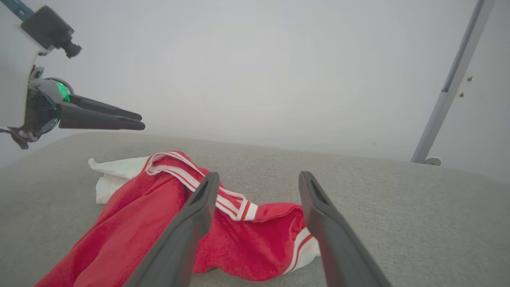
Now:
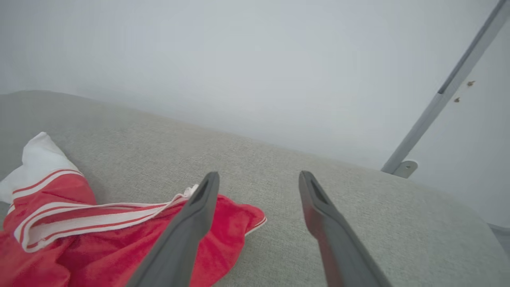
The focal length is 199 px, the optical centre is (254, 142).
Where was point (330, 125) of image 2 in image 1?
[353, 131]
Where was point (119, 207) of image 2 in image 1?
hidden
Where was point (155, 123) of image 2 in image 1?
[205, 140]
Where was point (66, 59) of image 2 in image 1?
[118, 102]
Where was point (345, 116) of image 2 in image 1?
[365, 121]
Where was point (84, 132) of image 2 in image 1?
[148, 150]
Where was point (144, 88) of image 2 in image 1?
[185, 119]
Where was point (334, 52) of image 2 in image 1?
[347, 68]
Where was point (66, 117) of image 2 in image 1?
[129, 142]
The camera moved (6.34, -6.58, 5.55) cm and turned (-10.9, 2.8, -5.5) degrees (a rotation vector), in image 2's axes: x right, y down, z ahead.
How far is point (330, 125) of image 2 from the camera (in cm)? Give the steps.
Same point in image 1: (353, 131)
Lens distortion: small
Without the rotation = (353, 131) rotated by (10.9, -2.8, 5.5) degrees = (346, 102)
Parallax in y = 102 - 125 = -23 px
Pixels from centre = 102 - 142 = -40 px
Depth = (focal length * move down - pixels from centre * move ahead) / parallax = (199 * (-6.58) - (-40) * 5.55) / (-23) = (-1309.42 - (-222)) / (-23) = -1087.42 / (-23) = 47.3 cm
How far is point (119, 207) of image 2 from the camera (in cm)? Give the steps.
Same point in image 1: hidden, so can't triangulate
Estimated depth ~ 21.2 cm
